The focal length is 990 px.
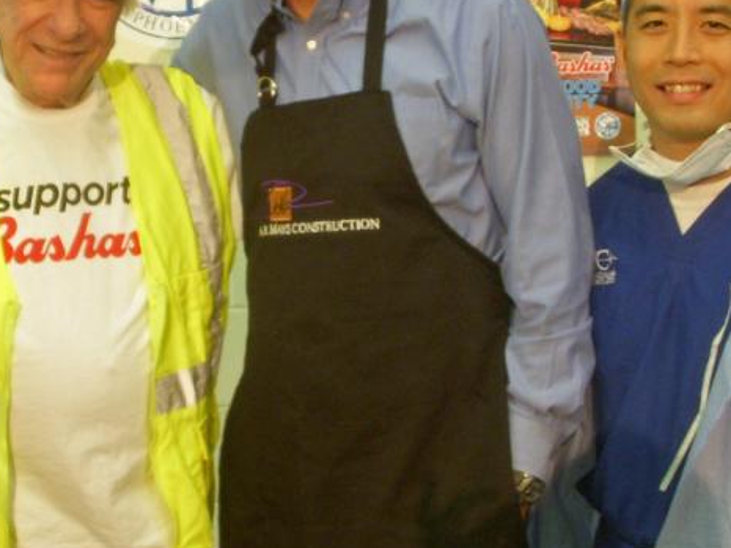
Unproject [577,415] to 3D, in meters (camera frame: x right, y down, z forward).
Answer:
(0.30, 0.20, 1.49)

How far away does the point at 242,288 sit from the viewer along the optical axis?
253cm

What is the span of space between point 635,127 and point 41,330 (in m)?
1.63

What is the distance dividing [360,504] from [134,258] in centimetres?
49

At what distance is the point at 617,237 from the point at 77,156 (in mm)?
813

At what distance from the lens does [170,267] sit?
144cm

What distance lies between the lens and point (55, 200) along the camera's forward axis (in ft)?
4.57

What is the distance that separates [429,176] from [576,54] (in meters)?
1.13

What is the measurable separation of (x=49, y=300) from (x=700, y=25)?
99 cm

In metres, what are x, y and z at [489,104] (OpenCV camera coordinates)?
(0.18, -0.25, 1.45)

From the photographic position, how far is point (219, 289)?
157cm

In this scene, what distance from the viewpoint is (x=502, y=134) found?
1.45m

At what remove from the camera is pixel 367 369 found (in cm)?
145

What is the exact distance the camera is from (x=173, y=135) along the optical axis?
1.51 metres

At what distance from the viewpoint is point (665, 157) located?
150 centimetres

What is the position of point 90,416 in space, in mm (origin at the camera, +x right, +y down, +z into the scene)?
(-392, 204, 1378)

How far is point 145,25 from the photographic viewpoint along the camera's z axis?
237 cm

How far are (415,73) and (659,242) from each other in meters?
0.42
